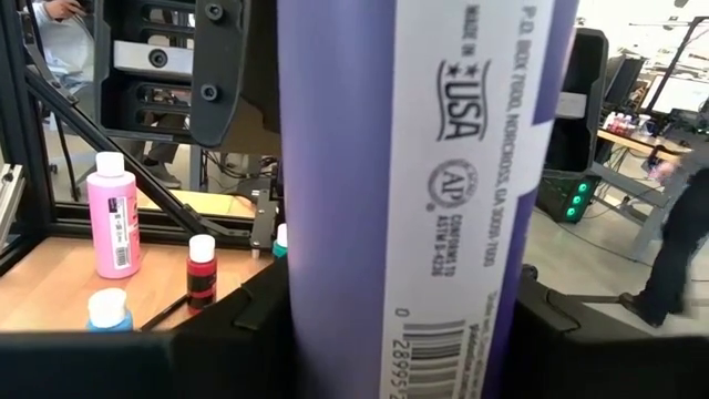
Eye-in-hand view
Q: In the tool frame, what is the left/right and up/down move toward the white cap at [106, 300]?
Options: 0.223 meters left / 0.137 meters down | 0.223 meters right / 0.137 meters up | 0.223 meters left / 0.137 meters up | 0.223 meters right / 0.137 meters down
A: 0.223 meters left / 0.137 meters down
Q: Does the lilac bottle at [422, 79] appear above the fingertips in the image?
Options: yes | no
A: yes
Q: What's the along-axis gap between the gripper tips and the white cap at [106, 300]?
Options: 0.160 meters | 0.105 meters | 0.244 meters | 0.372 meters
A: 0.160 meters
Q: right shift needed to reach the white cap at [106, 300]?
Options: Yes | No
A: No
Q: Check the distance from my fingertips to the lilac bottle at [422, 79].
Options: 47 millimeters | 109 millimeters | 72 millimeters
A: 72 millimeters
